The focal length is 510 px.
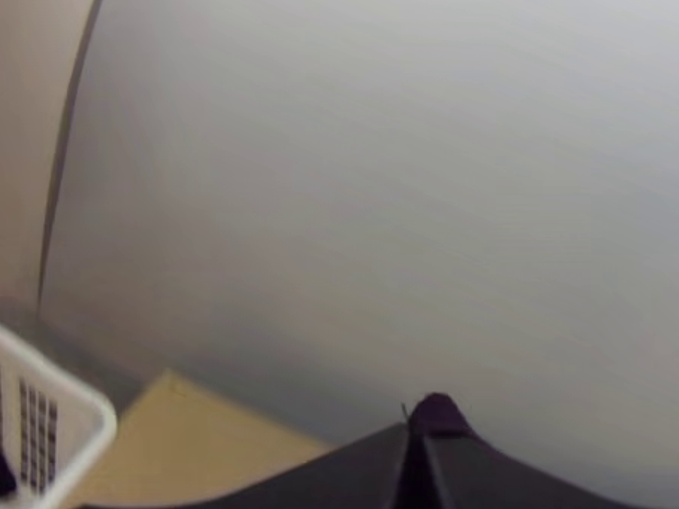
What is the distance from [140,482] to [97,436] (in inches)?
3.06

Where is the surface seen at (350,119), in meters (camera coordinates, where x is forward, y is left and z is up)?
(0.685, -0.012, 0.184)

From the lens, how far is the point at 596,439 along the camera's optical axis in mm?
705

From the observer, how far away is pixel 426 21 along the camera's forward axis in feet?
2.04

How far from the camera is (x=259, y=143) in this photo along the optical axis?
726 mm

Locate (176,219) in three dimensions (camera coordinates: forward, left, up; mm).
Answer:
(790, 260, 58)

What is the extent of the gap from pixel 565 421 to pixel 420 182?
1.412ft

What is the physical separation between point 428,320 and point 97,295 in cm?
59.2

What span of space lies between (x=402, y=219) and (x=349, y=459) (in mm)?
634

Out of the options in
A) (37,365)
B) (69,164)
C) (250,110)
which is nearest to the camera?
(37,365)

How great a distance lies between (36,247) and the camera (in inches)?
35.01

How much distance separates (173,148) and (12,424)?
48.5 centimetres

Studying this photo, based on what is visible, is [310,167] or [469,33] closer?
[469,33]

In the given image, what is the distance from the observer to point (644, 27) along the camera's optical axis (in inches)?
21.43

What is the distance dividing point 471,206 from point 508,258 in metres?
0.09

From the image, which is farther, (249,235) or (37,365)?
(249,235)

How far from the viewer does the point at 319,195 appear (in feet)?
2.37

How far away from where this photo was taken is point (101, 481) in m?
0.49

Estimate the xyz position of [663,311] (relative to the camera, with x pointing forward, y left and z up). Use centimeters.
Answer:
(63.3, -46.5, -7.6)

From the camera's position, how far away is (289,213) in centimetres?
74.0

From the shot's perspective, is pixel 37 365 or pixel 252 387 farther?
pixel 252 387

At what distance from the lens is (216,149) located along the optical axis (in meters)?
0.74

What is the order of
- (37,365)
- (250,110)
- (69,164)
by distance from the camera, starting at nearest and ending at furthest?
(37,365)
(250,110)
(69,164)
